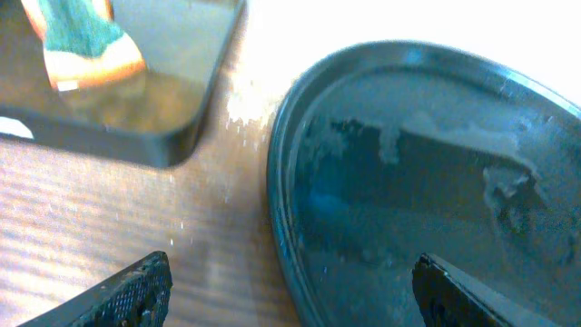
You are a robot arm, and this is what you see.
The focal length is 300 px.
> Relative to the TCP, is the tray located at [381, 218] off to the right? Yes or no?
yes
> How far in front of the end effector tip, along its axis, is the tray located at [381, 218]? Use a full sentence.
In the gripper's forward direction, the gap from the tips to the tray located at [381, 218] measures 88 mm.
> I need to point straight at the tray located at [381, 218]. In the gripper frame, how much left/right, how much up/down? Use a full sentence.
To center the tray located at [381, 218] on the tool axis, the gripper moves 59 mm right and 45 mm down.
